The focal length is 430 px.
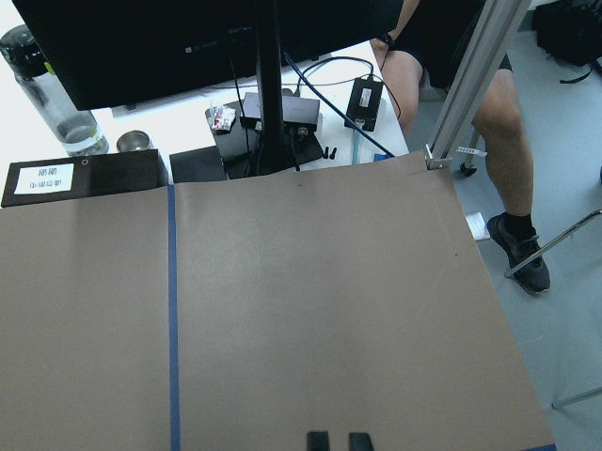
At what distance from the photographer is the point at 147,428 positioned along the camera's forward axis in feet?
1.524

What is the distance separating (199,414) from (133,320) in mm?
138

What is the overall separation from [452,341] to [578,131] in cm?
164.5

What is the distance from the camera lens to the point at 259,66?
1.965 ft

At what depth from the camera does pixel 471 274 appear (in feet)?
1.835

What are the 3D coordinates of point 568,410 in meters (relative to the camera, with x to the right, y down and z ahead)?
(0.773, 0.541, 1.256)

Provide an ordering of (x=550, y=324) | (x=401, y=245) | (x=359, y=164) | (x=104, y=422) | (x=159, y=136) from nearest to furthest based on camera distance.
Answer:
(x=104, y=422) < (x=401, y=245) < (x=359, y=164) < (x=159, y=136) < (x=550, y=324)

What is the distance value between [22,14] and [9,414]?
44.6cm

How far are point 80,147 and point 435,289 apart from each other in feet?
1.958

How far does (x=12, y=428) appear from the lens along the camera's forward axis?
46.1 cm

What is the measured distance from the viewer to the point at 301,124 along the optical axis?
744 mm

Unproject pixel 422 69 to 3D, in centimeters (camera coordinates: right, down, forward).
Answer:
(33.5, -43.2, 120.9)

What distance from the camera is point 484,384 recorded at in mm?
493

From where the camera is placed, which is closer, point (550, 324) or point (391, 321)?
point (391, 321)

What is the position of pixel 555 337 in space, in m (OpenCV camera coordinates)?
(0.793, 0.357, 1.360)

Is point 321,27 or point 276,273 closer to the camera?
point 276,273

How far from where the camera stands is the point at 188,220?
0.591 m

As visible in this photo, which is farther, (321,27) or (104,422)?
(321,27)

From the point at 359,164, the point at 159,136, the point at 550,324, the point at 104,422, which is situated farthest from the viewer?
the point at 550,324

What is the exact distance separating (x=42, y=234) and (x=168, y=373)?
0.261 metres

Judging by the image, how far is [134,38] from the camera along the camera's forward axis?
0.562m

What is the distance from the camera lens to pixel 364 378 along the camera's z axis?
0.496m

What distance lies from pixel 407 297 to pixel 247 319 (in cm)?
20.0
